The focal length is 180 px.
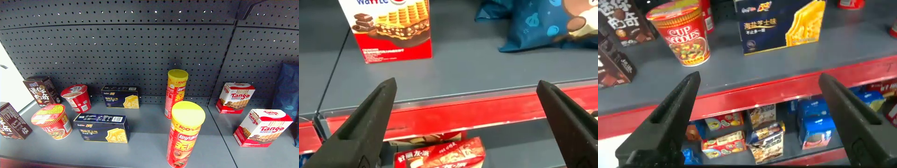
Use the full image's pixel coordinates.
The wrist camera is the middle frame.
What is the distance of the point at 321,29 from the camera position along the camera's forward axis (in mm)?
341

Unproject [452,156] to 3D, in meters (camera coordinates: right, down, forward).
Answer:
(0.012, 0.190, 0.479)

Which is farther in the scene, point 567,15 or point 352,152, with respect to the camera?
point 567,15

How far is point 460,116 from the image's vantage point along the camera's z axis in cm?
22.9

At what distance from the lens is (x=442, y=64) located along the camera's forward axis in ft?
0.886

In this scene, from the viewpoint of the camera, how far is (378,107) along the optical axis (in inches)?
3.73

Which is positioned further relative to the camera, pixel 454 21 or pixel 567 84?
pixel 454 21

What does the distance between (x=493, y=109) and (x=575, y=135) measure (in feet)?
0.495

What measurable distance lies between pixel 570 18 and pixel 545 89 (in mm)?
188

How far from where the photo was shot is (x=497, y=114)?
0.769ft

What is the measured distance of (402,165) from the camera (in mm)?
469

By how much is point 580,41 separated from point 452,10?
246 mm

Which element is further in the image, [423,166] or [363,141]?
[423,166]

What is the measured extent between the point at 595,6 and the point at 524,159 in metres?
0.484

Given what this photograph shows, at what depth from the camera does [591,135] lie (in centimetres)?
7.8

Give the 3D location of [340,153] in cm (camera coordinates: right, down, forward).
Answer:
(-4.0, 2.6, 7.0)

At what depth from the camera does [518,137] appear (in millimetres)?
618
